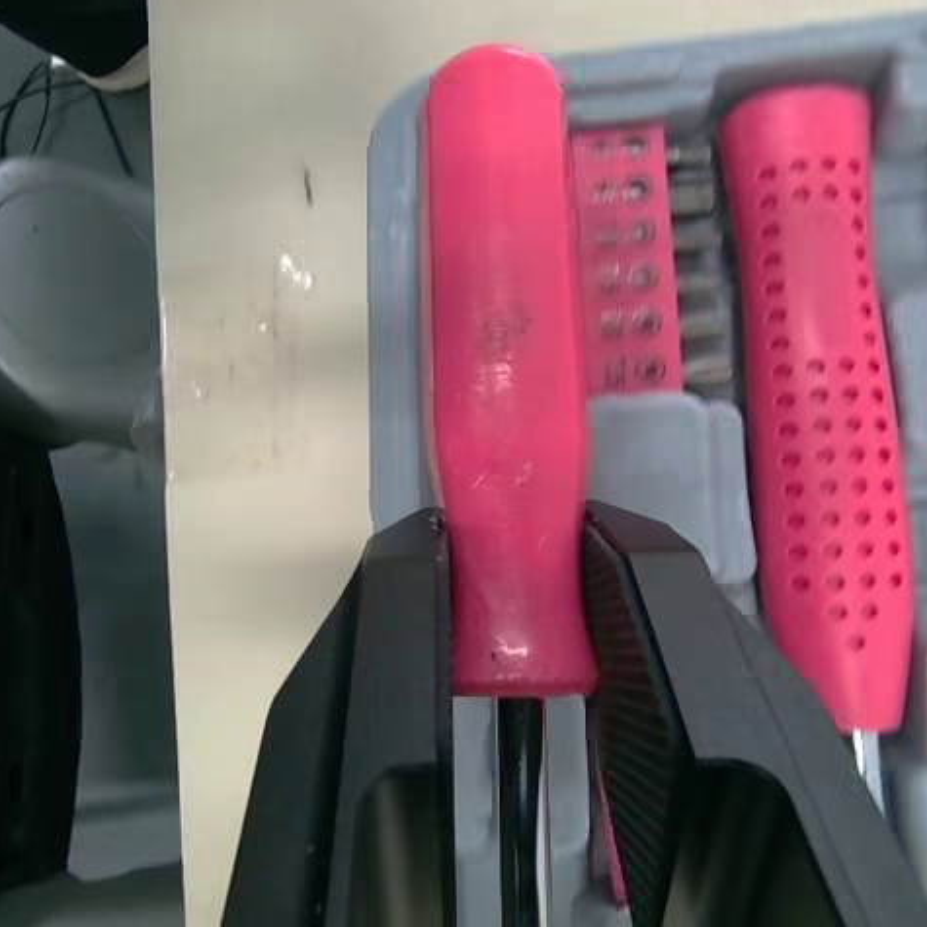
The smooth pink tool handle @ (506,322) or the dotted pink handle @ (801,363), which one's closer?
the smooth pink tool handle
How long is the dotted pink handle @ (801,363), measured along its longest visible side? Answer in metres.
~0.103m
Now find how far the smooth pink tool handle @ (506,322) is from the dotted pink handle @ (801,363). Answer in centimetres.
~5.5cm
